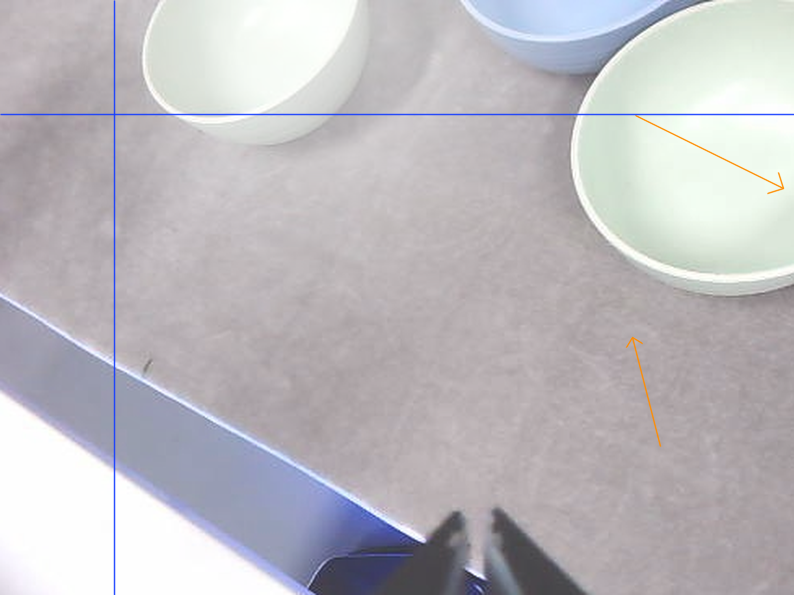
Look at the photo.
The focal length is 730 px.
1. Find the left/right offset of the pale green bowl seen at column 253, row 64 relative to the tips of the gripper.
Left 13.9 centimetres
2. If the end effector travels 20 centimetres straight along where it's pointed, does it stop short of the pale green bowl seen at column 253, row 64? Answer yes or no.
Yes
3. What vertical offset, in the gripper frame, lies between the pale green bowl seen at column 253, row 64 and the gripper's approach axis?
Up 9.5 centimetres
